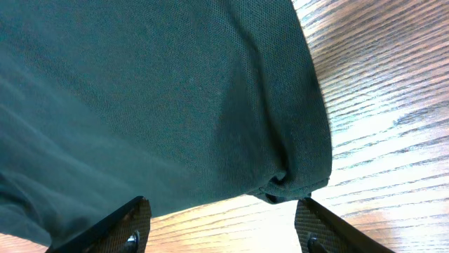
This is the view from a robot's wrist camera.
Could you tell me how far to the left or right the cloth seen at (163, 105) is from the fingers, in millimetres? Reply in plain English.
For the fingers to line up with the cloth seen at (163, 105), the hand should shift 42 mm left.

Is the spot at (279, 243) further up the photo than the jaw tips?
No.

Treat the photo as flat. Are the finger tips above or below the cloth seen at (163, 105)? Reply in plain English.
The finger tips appear below the cloth seen at (163, 105) in the photo.

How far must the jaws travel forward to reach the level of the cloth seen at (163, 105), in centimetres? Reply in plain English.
For the fingertips to be even with the cloth seen at (163, 105), the arm must advance 8.0 cm.

